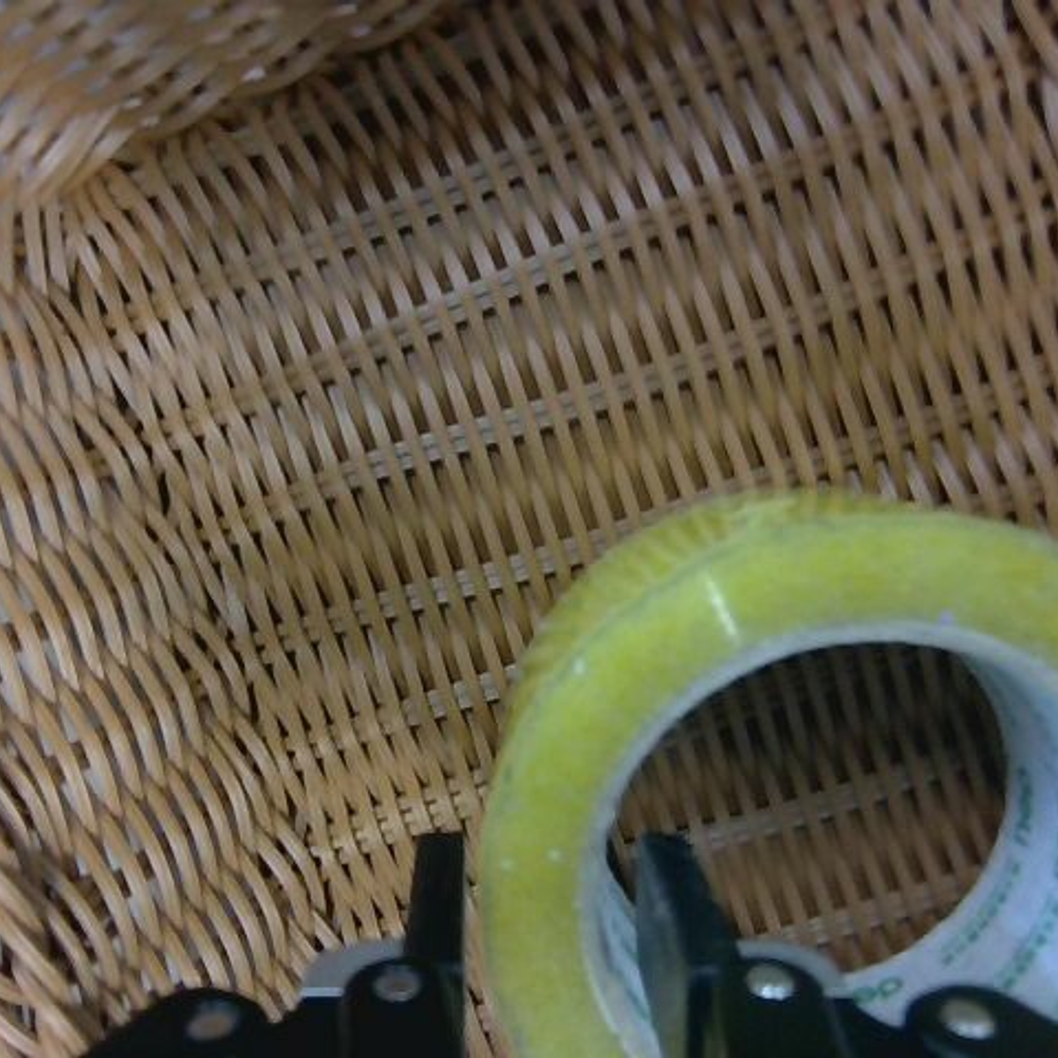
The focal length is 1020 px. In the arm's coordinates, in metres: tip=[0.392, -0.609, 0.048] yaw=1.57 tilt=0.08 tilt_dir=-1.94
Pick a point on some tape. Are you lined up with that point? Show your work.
Tape: at (737, 585)
Where the gripper would land: (550, 899)
Gap right in the image ~ 0.027 m
Gap up in the image ~ 0.051 m
Image right, in the arm's axes = (cos(yaw), sin(yaw)) = (cos(1.57), sin(1.57)) = (0.001, 1.000)
Image up, in the arm's axes = (-sin(yaw), cos(yaw)) = (-1.000, 0.001)
Move = gap right * image right + gap up * image up = 0.027 * (0.001, 1.000) + 0.051 * (-1.000, 0.001) = (-0.051, 0.027) m
Goal = tip + move = (0.392, -0.609) + (-0.051, 0.027) = (0.341, -0.582) m
Distance to move = sqrt((-0.051)**2 + 0.027**2) = 0.058 m
Lined up (within 0.02 m)? 0.058 >= 0.02, so no
